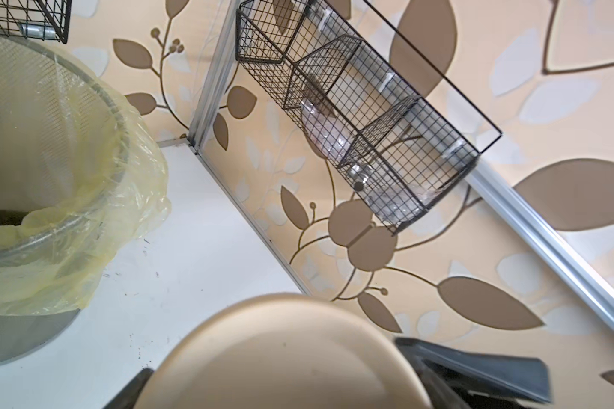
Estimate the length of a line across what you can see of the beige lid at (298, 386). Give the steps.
Physical span ≈ 7.3 cm
Opposite edges: (145, 386), (422, 386)
Span in the image = 422 − 145 = 277 px
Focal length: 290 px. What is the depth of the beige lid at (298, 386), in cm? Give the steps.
Depth = focal length × physical span / span in the image = 290 × 7.3 / 277 = 7.6 cm
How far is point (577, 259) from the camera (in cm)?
38.4
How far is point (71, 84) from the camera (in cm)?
30.7
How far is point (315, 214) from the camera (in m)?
0.650
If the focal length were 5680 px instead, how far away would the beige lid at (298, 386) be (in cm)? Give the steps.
Depth = focal length × physical span / span in the image = 5680 × 7.3 / 277 = 149.7 cm
